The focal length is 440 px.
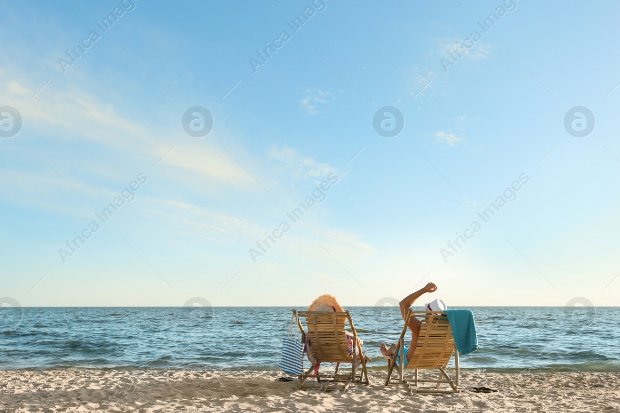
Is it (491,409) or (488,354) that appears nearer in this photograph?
(491,409)

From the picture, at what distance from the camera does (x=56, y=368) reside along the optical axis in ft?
29.6

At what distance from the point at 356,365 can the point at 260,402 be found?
180cm

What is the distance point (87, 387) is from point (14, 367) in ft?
15.3

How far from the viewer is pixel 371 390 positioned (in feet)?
19.9

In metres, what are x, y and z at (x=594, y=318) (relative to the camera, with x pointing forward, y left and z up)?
(39.43, -25.22, -10.04)

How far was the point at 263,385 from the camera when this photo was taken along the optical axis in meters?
6.36

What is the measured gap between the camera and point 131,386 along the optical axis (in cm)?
620

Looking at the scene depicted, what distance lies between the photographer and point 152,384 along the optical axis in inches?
253

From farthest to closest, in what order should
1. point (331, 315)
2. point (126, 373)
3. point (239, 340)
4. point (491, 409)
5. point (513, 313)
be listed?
point (513, 313) > point (239, 340) > point (126, 373) > point (331, 315) > point (491, 409)

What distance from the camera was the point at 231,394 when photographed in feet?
18.8

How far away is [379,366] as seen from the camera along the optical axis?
961 cm

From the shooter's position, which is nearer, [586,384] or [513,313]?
[586,384]

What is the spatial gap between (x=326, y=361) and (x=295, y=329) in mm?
701

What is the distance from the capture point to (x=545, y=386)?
6.90 meters

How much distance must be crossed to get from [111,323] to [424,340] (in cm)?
2596

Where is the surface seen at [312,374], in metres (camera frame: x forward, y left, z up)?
(6.76, -0.03, -2.65)

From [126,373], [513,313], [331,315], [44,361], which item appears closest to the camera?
[331,315]

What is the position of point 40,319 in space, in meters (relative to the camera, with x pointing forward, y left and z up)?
(33.27, 21.23, -8.96)

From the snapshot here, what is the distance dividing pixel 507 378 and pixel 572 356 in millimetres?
4597

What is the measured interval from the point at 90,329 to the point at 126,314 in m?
27.6

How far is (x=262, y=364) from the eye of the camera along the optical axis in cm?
981

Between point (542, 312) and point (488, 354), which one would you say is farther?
point (542, 312)
